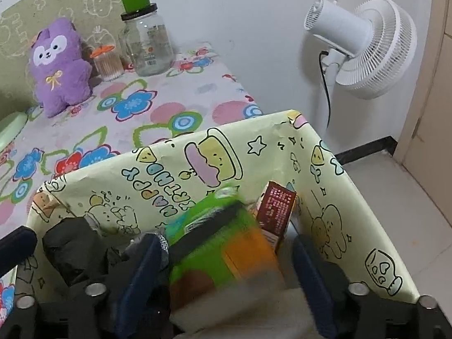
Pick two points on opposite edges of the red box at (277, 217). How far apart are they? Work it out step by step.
Physical size: about 2.2 cm
Edges: (256, 210), (289, 221)
Size in the image = sqrt((289 - 256)^2 + (221 - 210)^2) = 35 px
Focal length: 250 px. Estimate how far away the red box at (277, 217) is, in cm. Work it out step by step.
Depth = focal length * physical size / size in the image = 250 * 2.2 / 35 = 15.7 cm
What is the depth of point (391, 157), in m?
1.15
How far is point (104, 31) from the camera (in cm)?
48.3
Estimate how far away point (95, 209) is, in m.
0.17
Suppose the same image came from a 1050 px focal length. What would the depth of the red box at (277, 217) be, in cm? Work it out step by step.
Depth = focal length * physical size / size in the image = 1050 * 2.2 / 35 = 66.0 cm
